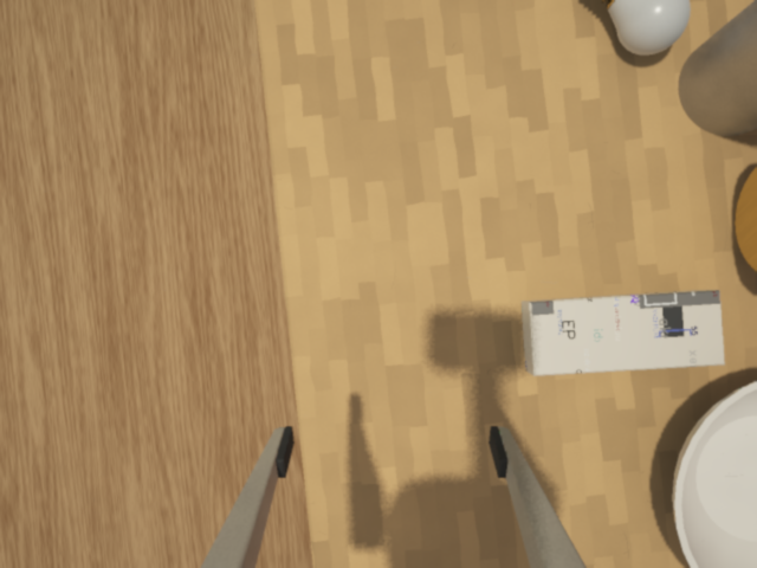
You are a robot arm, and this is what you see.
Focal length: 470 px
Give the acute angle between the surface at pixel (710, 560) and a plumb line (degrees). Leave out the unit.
38
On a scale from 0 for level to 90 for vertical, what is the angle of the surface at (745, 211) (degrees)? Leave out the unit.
90
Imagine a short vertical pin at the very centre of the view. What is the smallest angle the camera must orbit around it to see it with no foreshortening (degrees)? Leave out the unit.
88
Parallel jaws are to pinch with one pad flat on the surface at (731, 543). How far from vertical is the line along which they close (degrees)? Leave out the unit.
34
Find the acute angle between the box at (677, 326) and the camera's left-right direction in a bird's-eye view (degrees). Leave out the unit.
4
